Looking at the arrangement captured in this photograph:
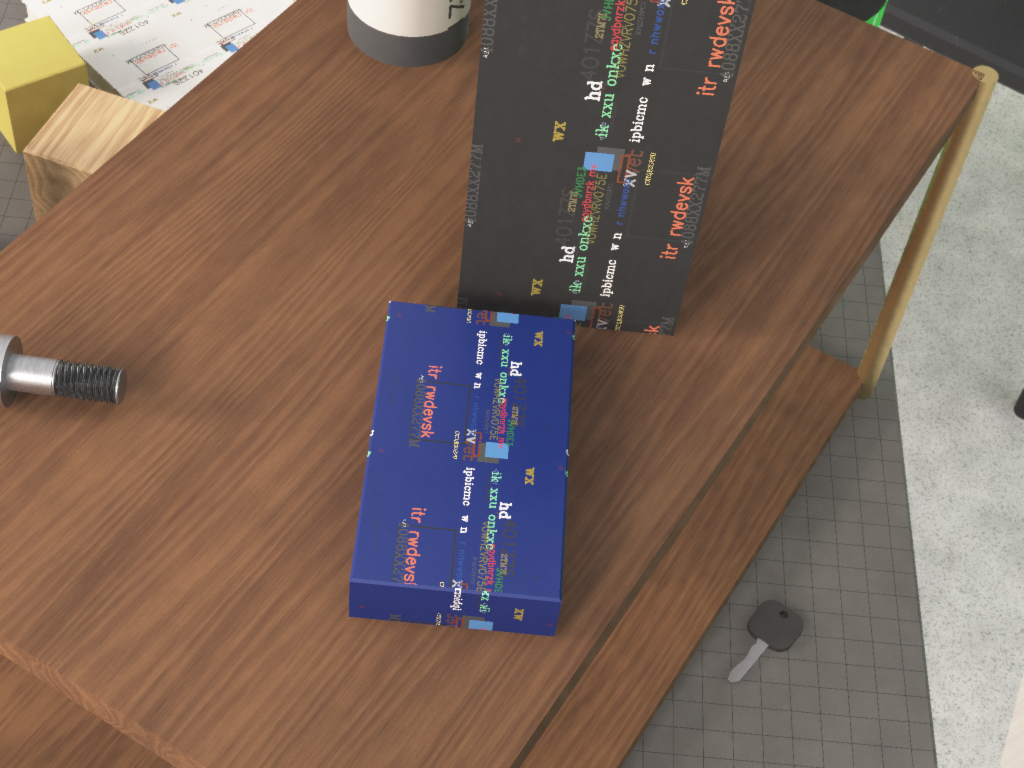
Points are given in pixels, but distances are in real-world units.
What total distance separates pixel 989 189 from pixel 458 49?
5.833 feet

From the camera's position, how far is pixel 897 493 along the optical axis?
31.81 inches

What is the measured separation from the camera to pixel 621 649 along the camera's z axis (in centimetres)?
72.7

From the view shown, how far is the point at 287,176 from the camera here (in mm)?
618

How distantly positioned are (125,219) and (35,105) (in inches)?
12.52

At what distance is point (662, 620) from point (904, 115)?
0.236 metres

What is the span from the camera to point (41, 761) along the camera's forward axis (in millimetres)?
672

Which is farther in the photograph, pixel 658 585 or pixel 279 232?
pixel 658 585

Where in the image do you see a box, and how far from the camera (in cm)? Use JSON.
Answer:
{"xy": [466, 472], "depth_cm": 51.6}

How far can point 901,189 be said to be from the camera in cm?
64.1

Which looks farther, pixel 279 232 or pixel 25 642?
pixel 279 232

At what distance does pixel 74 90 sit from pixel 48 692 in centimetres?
31.8

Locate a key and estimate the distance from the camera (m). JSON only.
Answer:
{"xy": [768, 634], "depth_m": 0.749}

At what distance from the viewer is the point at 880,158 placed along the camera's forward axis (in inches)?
25.62

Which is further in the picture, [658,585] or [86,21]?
[86,21]

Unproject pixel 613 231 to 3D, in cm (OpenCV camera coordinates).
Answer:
(3.2, -4.9, 54.6)

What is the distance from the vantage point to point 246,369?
22.04 inches

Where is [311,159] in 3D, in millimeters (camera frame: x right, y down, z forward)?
(-73, -82, 624)

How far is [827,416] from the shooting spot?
2.681ft
